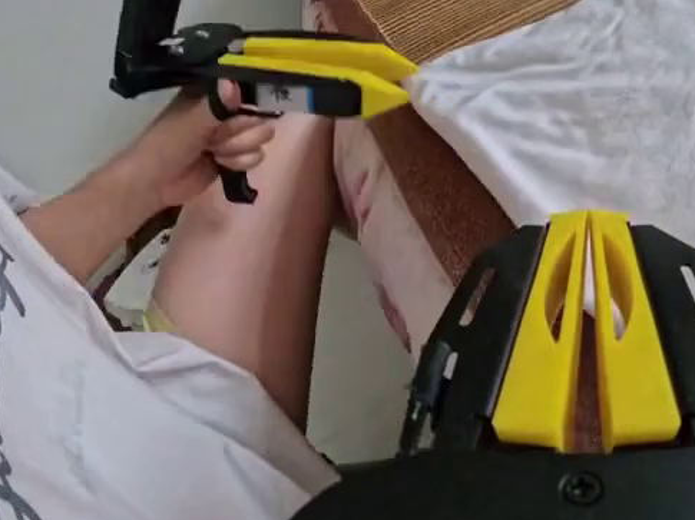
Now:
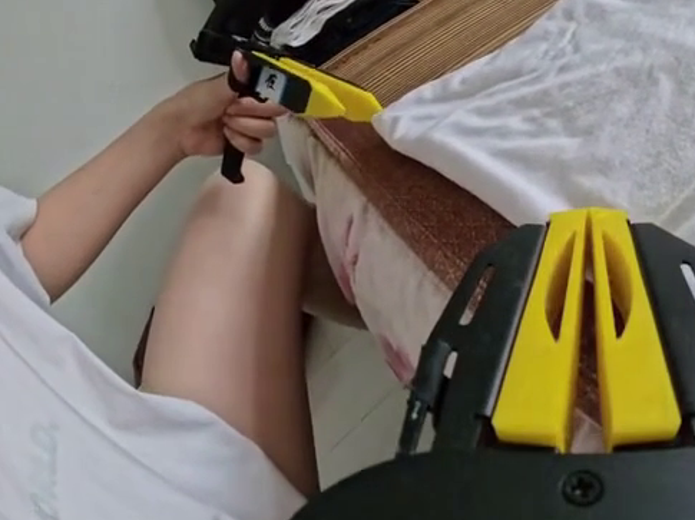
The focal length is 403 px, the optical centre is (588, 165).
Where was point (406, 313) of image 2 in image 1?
[411, 288]
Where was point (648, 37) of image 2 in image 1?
[693, 55]
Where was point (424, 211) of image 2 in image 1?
[442, 193]
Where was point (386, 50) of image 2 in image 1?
out of view
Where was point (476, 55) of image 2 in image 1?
[517, 18]
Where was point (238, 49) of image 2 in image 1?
moved
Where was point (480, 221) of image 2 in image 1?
[491, 219]
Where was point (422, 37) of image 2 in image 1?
out of view
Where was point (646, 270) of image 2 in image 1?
on the gripper
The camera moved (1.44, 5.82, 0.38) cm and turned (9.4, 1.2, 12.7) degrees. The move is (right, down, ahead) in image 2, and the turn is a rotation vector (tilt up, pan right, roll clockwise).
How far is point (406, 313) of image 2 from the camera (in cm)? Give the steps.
In image 1: (411, 288)
Lens distortion: too large to triangulate
Estimated depth ≈ 24.7 cm
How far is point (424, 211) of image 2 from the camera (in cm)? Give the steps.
In image 1: (442, 193)
Lens distortion: too large to triangulate
Estimated depth ≈ 27.4 cm
